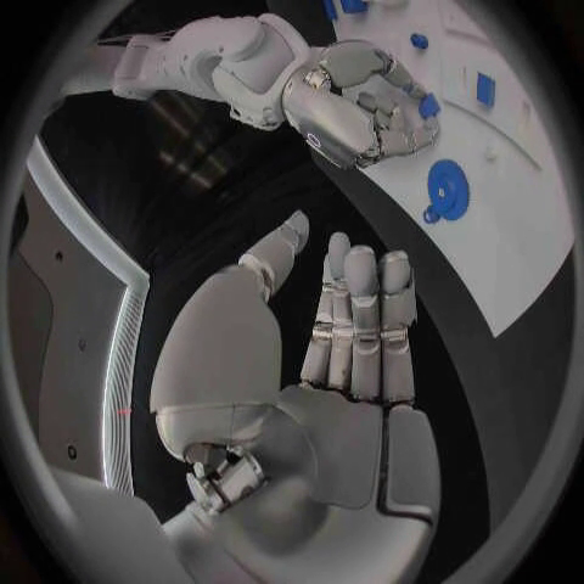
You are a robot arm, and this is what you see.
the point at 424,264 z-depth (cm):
26.5
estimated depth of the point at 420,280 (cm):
29.2
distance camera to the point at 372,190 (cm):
35.1
